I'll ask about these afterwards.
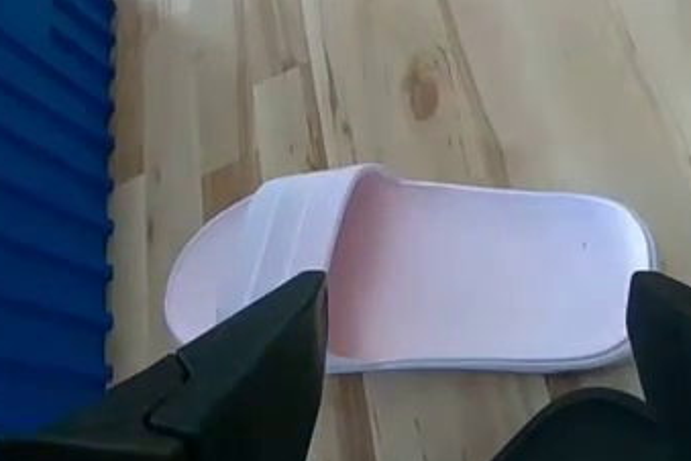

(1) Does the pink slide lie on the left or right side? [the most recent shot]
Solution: right
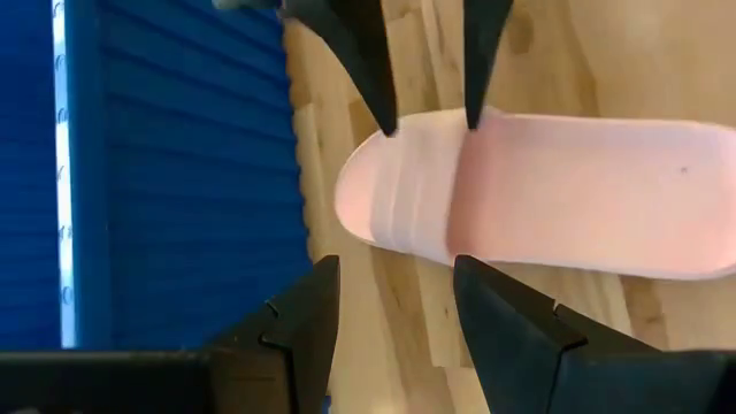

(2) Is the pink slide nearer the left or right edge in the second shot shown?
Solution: right
